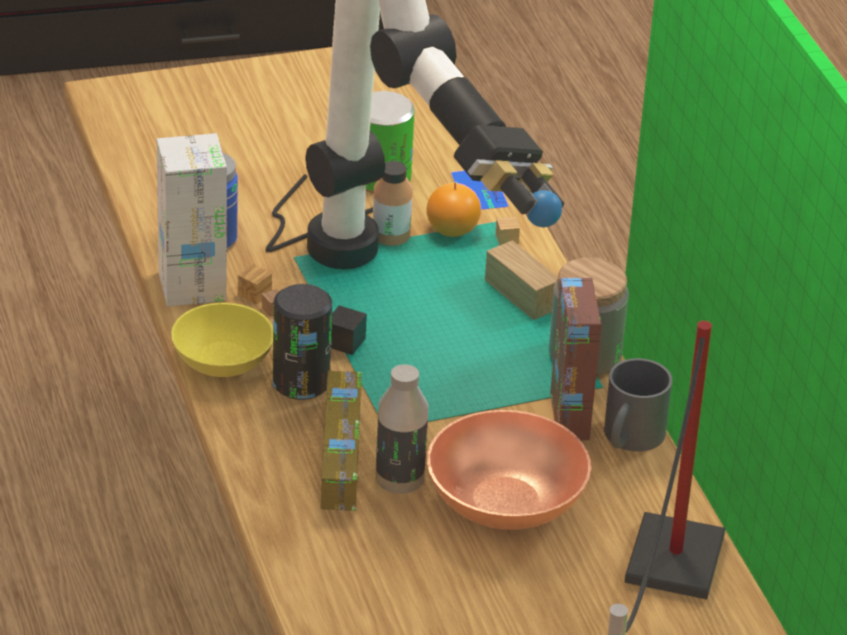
I want to know how far the ball at (545, 209) is from the camera. Measure in feet. Answer: Approx. 10.2 feet.
Okay, the point at (318, 140) versus the bottle at (402, 433): which one's closer to the camera? Answer: The bottle at (402, 433).
Please compare the point at (440, 345) and the point at (705, 360) and say which is nearer to the camera. Answer: The point at (705, 360).
From where this photo was taken, how far away is the box at (576, 355)? Measure in feet. Answer: Approx. 10.6 feet.
Give me the depth of the point at (488, 480). Measure in feet. Answer: Approx. 10.6 feet.
The point at (635, 314) or the point at (617, 280): which one is nearer the camera? Answer: The point at (617, 280).
